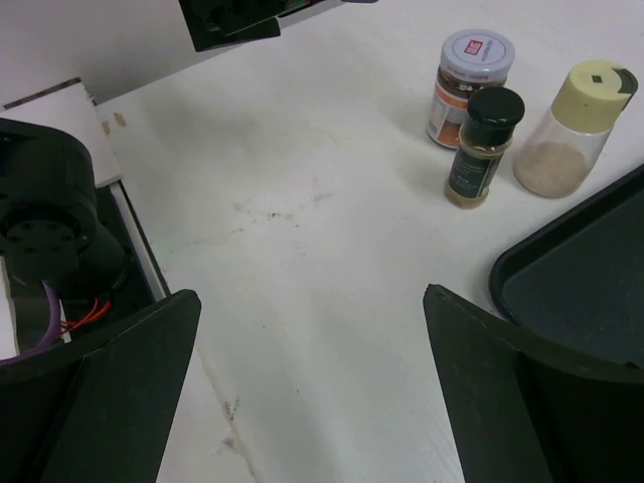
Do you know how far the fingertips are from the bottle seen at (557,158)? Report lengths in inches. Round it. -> The bottle seen at (557,158) is located 11 inches from the end effector's fingertips.
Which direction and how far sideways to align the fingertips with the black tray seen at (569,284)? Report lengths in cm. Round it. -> The sideways correction needed to align the end effector with the black tray seen at (569,284) is 21 centimetres to the right.
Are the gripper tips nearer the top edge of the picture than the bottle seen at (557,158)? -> No.
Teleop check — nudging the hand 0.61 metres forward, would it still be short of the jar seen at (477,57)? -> No
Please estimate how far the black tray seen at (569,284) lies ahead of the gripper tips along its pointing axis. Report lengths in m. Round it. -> The gripper's remaining advance to be level with the black tray seen at (569,284) is 0.10 metres.
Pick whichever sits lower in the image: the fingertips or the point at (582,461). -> In the image, the point at (582,461) appears lower than the fingertips.
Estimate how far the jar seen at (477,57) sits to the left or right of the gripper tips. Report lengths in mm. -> Measured sideways from the fingers, the position of the jar seen at (477,57) is 138 millimetres to the right.
